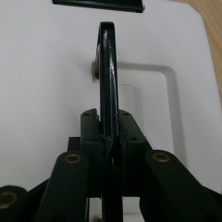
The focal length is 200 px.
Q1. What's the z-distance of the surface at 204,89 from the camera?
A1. Around 0.234 m.

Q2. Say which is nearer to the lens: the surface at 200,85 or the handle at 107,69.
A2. The handle at 107,69.

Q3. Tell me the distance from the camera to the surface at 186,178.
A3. Around 0.064 m.

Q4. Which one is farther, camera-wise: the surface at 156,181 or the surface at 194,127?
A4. The surface at 194,127.

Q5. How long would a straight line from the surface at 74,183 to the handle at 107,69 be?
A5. Around 0.060 m.

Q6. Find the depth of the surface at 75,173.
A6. Around 0.064 m.

